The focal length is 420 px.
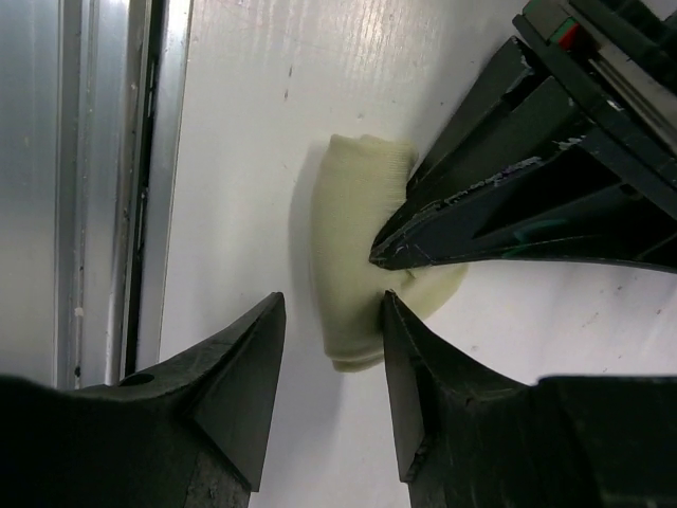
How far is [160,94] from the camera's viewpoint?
13.6 cm

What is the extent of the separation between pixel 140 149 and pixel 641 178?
14.8cm

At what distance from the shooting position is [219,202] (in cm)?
15.0

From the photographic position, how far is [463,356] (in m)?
0.091

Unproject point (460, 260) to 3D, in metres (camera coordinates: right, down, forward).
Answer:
(0.040, 0.003, 0.146)

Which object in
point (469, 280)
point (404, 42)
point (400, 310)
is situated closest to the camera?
point (400, 310)

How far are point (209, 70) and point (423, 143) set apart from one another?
80 mm

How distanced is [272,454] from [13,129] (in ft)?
0.530

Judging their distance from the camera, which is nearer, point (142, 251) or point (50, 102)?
point (50, 102)

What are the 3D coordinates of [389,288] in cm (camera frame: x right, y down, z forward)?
(1.6, 1.4, 15.5)

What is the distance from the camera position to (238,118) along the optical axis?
0.467 ft

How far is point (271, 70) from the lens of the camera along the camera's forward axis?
0.140 metres

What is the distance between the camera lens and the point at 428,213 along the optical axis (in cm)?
12.7

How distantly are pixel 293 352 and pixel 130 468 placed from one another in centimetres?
12.4

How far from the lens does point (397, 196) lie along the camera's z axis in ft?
0.465

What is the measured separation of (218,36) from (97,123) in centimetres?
4.8

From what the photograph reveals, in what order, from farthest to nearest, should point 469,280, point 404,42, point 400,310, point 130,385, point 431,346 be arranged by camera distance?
point 469,280 → point 404,42 → point 400,310 → point 431,346 → point 130,385

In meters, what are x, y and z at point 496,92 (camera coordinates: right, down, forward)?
(0.043, -0.046, 0.120)

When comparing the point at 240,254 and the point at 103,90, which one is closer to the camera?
the point at 103,90

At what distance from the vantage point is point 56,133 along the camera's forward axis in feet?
0.433

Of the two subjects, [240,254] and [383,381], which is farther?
[383,381]

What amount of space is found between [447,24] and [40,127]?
0.140 meters

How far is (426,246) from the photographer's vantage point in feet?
0.457
